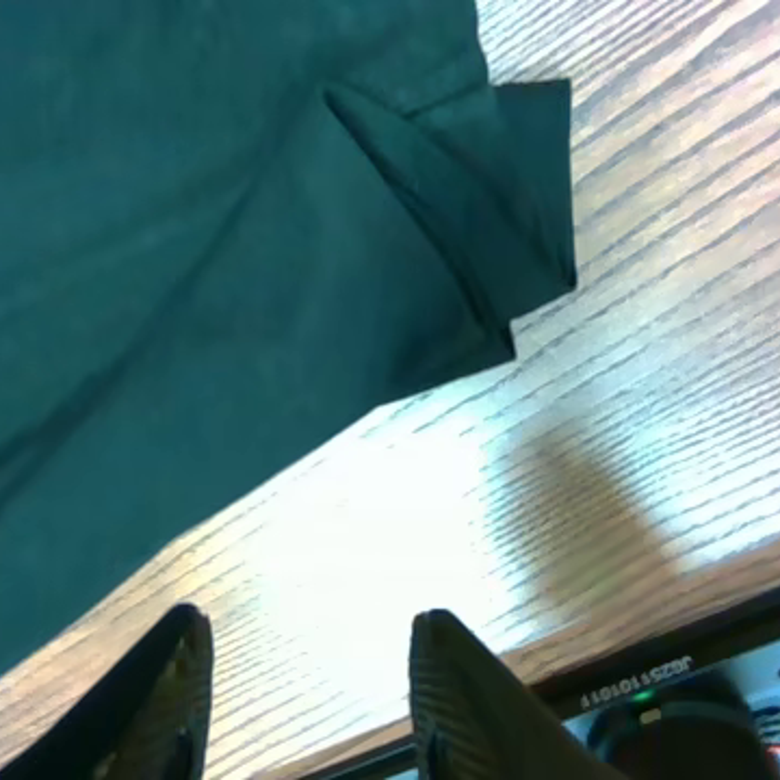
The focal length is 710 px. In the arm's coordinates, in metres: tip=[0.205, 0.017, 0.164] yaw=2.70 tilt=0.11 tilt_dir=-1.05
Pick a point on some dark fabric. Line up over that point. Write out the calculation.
Dark fabric: at (76, 241)
Spot straight below the gripper: (352, 315)
Gap right in the picture: about -0.101 m
Gap up in the picture: about 0.023 m
Picture right, in the arm's axes = (cos(yaw), sin(yaw)) = (cos(2.70), sin(2.70)) = (-0.904, 0.427)
Picture up, in the arm's axes = (-sin(yaw), cos(yaw)) = (-0.427, -0.904)
Move = gap right * picture right + gap up * picture up = -0.101 * (-0.904, 0.427) + 0.023 * (-0.427, -0.904) = (0.081, -0.064) m
Target = tip + move = (0.205, 0.017) + (0.081, -0.064) = (0.286, -0.047) m
Distance to move = sqrt(0.081^2 + (-0.064)^2) = 0.103 m
Lined up to begin with (within 0.02 m)? 0.103 >= 0.02, so no
